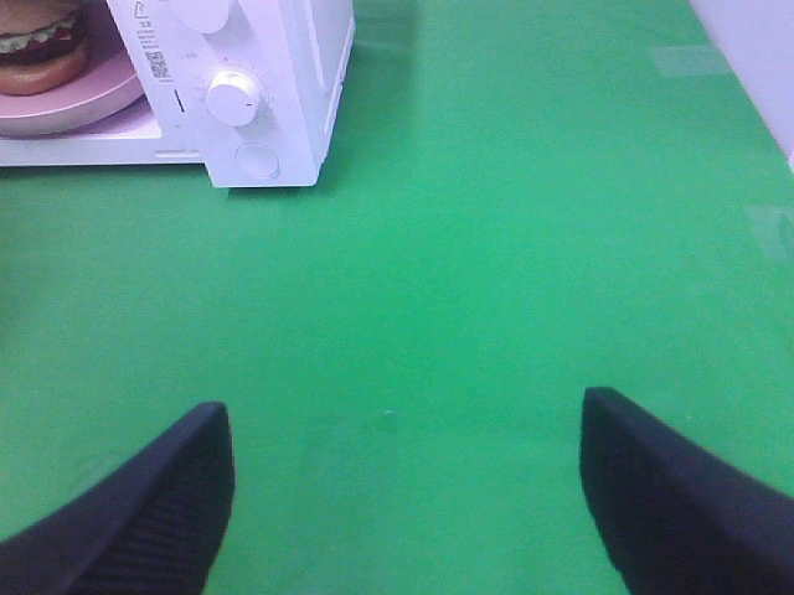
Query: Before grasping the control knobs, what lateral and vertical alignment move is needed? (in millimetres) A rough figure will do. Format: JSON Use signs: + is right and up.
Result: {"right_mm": -108, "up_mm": 31}
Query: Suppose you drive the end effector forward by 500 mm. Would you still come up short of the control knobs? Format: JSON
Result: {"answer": false}
